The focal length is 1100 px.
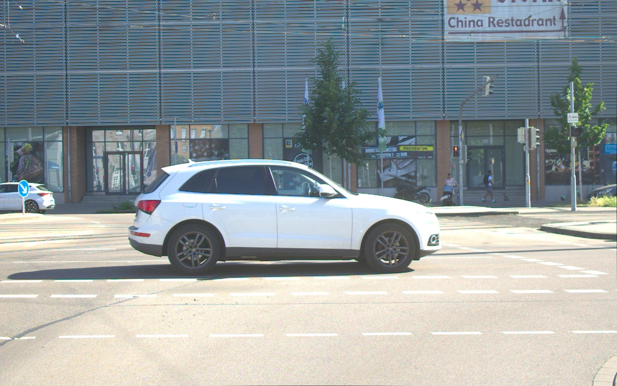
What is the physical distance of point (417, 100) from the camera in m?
62.4

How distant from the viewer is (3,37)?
2497 inches

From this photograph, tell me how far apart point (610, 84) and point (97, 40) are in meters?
29.2

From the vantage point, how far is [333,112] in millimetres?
54020

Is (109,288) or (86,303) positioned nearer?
(86,303)

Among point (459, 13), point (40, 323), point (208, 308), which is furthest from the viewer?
point (459, 13)

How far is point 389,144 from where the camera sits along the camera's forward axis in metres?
60.4

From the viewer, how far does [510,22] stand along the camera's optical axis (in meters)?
61.9

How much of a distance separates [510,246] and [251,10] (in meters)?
43.4

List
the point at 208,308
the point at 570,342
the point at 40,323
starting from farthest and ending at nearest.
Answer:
the point at 208,308 → the point at 40,323 → the point at 570,342

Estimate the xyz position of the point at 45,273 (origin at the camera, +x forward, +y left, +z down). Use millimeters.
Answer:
(15927, 3779, 1215)

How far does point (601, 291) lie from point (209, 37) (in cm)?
5055

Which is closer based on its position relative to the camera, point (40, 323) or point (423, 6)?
point (40, 323)

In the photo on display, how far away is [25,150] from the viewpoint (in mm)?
54670

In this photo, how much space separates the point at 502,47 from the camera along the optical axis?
203 feet

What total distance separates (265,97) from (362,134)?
34.3 feet

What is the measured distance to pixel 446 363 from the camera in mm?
8996

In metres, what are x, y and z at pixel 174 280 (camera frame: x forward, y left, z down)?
(14.84, 1.77, 1.22)

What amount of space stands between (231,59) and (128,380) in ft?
182

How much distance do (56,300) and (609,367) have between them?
6.56 meters

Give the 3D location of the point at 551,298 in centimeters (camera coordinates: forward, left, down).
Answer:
(1310, -292, 130)

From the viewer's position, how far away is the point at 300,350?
951cm

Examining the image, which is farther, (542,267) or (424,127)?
(424,127)
